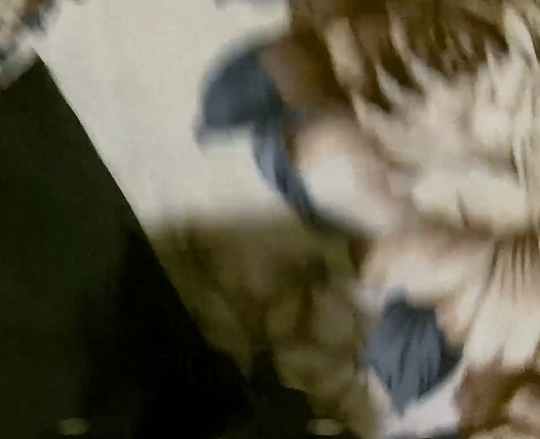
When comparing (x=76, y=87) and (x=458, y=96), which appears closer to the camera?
(x=458, y=96)

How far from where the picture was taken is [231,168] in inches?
5.72

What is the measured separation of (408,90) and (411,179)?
0.036m

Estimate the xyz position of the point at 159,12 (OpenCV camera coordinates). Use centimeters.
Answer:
(-5.1, -11.4, 15.6)

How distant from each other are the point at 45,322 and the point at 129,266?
0.063m

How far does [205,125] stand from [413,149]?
0.088 metres

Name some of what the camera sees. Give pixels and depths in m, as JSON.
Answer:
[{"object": "dark cloth", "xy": [20, 272], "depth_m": 0.158}, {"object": "floral bedspread", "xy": [453, 143], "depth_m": 0.124}]

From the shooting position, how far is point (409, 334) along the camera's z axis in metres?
0.128

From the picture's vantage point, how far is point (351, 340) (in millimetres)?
133

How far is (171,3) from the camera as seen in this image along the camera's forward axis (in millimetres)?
154

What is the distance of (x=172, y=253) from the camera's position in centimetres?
15.1

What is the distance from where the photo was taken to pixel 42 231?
0.524 feet

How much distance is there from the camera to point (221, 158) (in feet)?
0.481

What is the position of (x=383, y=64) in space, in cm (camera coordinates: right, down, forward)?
(5.0, -6.5, 13.0)

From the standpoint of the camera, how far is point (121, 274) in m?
0.153

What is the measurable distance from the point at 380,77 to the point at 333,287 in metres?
0.088
